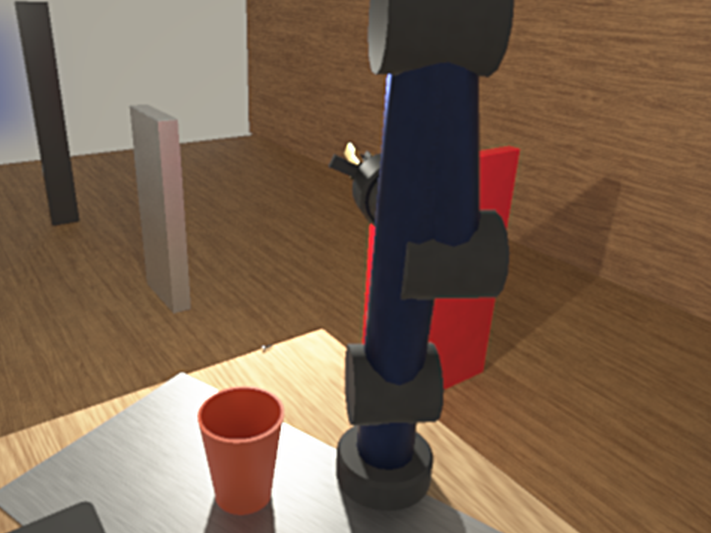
Camera distance of the cup at pixel (247, 459), in centimeters? Just the number. -> 53.6
Calculate the distance from the cup at pixel (247, 459) to pixel (475, 185). Answer in centimeters. Just the number. -> 30.6
What is the distance between the camera and pixel (212, 406), in centimeters? Just the number. -> 57.9
Where along the depth axis is pixel (410, 266), counting from the camera, in centimeters? Just the number. -> 47.3
